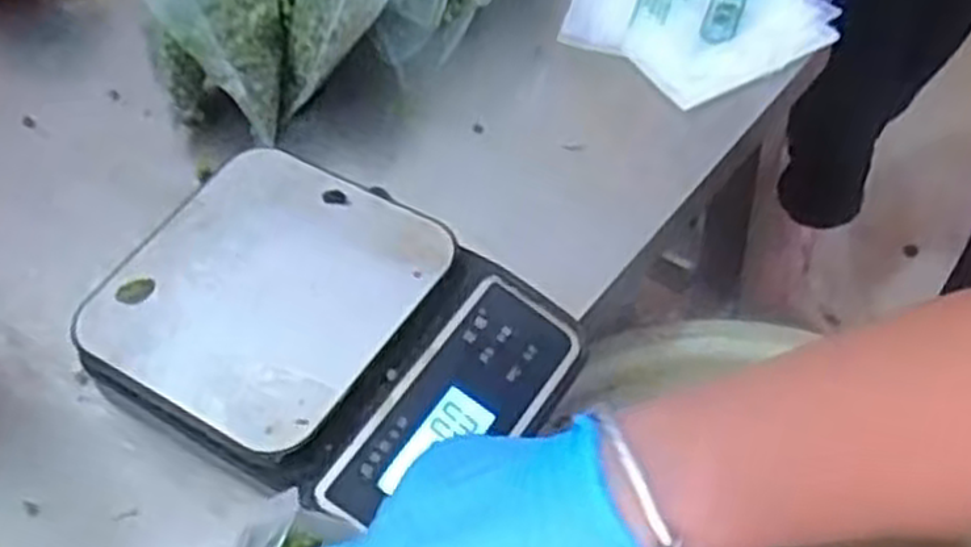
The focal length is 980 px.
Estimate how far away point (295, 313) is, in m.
0.45
